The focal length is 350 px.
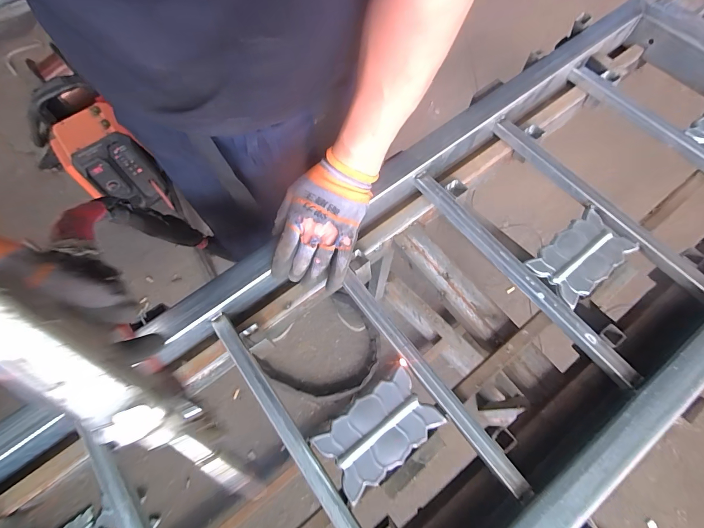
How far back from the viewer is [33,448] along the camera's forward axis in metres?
0.41

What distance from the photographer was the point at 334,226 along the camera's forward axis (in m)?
0.44

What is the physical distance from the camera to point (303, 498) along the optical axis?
1.11 meters

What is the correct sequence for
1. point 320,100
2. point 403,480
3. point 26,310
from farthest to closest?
point 320,100, point 403,480, point 26,310

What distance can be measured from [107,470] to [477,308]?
483 mm

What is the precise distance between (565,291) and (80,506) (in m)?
1.48

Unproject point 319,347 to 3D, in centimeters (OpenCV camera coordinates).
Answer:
(-12.0, 30.6, 128.7)

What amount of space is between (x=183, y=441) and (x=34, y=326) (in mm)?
118

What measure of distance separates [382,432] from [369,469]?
0.04 metres

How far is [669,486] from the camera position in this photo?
1.15m

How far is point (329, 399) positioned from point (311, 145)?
3.024 ft

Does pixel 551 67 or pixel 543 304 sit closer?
pixel 543 304

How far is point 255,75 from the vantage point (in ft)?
0.96

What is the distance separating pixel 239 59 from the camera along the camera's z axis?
0.26m

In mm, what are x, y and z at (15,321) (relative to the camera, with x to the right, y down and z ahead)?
(-189, 32, 198)

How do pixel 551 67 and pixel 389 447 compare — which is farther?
pixel 551 67

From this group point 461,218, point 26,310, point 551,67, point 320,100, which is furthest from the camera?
point 551,67

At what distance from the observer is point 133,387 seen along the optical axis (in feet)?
0.74

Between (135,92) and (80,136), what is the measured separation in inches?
45.89

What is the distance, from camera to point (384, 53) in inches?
11.85

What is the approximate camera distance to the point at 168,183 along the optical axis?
1.41m

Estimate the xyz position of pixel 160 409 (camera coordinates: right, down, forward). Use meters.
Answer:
(-0.126, 0.096, 0.231)
